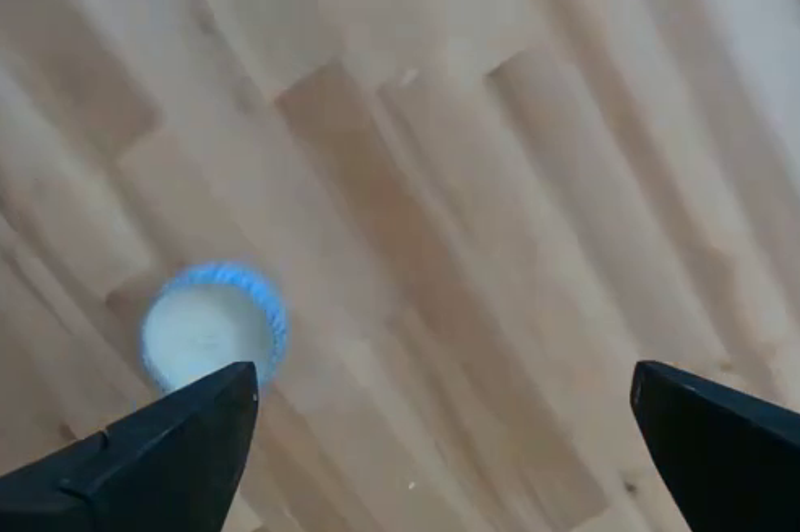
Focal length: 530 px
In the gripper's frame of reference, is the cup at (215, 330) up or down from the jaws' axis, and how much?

4.4 centimetres down

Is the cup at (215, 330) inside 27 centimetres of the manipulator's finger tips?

yes

